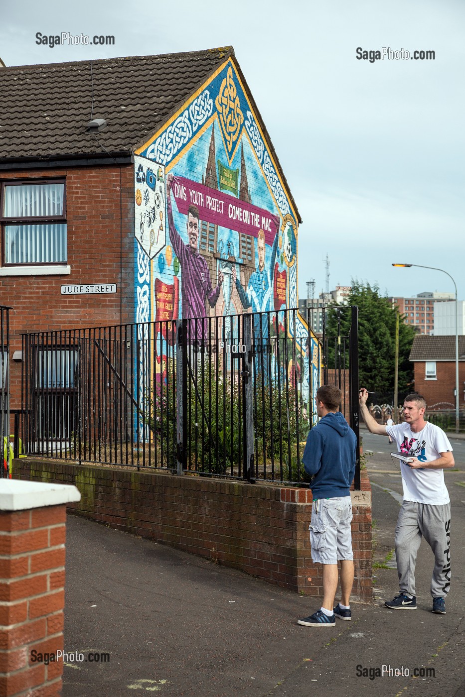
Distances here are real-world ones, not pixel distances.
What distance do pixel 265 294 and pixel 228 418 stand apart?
10.1 m

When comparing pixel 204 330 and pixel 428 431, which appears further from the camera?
pixel 204 330

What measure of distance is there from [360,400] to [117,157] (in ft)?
26.3

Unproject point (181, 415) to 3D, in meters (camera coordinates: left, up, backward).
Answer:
(0.57, -0.75, -8.59)

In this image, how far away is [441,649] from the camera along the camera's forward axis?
5.56 meters

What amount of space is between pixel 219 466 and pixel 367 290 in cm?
5747

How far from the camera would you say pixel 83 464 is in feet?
32.4

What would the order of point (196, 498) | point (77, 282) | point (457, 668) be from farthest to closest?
1. point (77, 282)
2. point (196, 498)
3. point (457, 668)

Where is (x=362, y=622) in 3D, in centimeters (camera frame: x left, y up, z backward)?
(-104, -220, -620)

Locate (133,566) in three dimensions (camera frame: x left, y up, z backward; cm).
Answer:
(96, -210, -745)

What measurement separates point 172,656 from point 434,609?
2618 mm

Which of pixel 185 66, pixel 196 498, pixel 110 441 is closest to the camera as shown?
pixel 196 498

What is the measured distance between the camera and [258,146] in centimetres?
1856

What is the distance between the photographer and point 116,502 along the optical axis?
9008mm

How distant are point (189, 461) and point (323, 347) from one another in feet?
7.05

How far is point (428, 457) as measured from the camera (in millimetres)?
6703

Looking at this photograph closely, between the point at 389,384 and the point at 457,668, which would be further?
the point at 389,384

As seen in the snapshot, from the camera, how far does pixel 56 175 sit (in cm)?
1380

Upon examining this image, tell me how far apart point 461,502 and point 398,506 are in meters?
1.49

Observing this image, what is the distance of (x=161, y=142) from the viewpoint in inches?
557

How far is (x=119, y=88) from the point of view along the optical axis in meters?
15.5

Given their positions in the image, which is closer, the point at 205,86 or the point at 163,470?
the point at 163,470

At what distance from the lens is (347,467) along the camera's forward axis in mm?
6137
